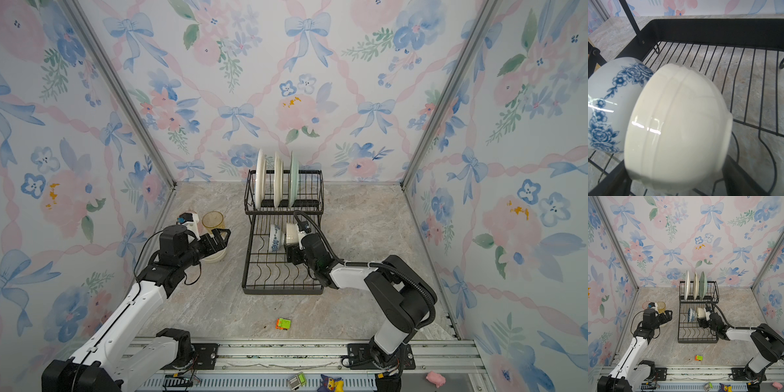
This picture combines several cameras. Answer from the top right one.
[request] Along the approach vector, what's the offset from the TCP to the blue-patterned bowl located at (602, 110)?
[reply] 1.8 cm
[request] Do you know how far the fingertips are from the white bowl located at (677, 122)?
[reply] 4.6 cm
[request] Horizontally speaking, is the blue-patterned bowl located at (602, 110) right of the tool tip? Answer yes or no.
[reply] no
